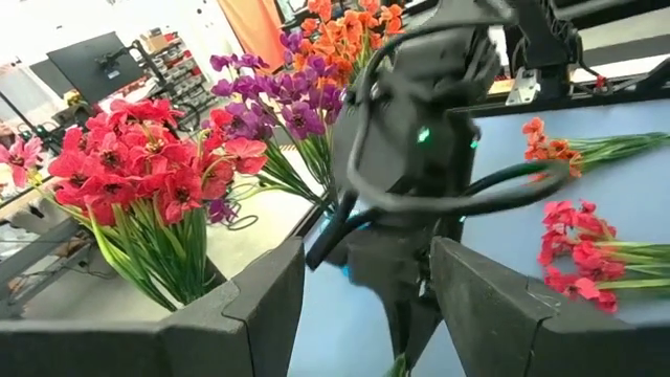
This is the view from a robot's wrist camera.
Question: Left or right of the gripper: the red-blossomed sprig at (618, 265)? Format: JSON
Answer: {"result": "right"}

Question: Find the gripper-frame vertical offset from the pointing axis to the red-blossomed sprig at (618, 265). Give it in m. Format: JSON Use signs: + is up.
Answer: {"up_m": -0.130}

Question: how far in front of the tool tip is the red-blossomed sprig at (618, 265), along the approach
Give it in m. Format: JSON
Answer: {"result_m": 0.197}

